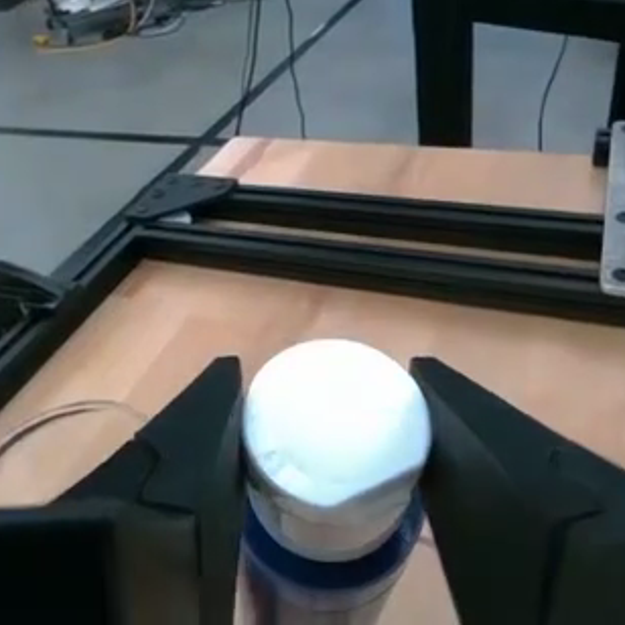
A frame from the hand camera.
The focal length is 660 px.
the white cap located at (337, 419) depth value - 84 millimetres
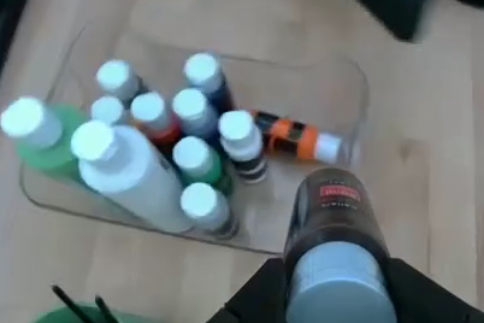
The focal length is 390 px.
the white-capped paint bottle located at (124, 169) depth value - 241 millimetres
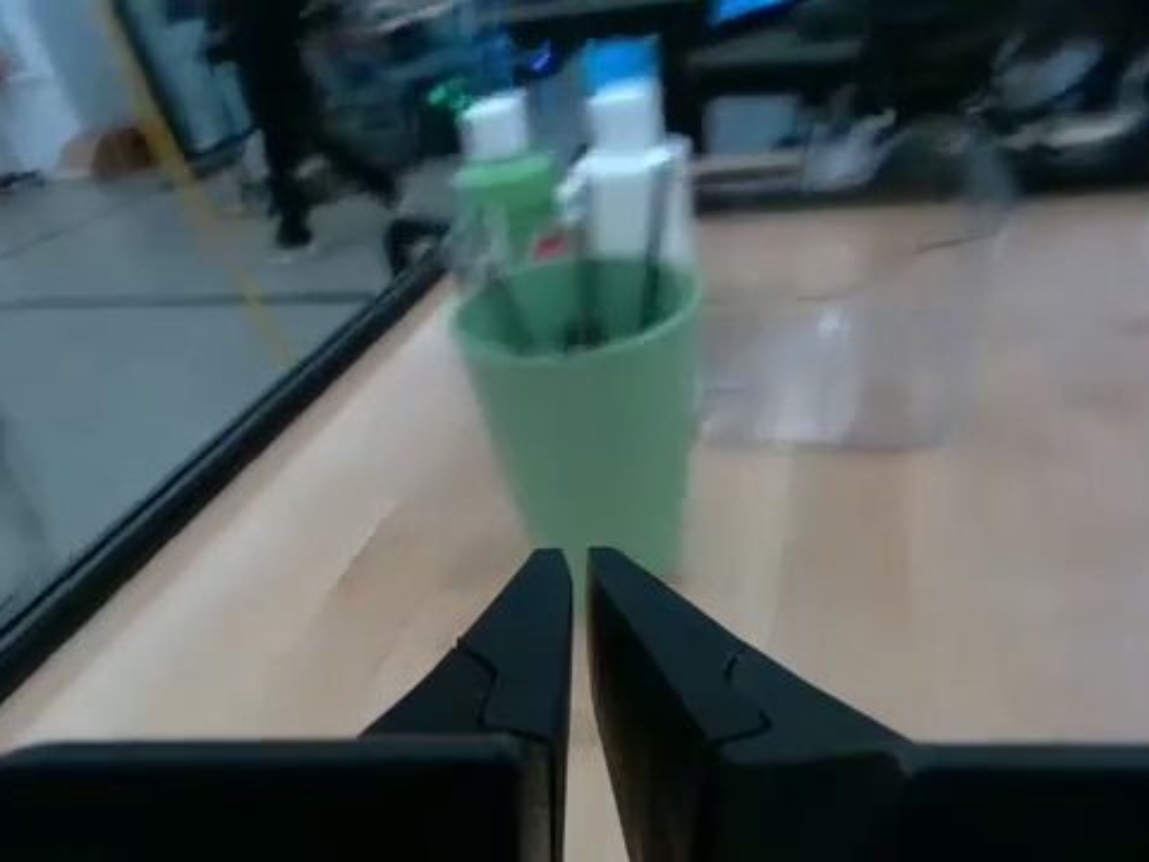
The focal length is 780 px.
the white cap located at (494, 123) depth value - 363 millimetres
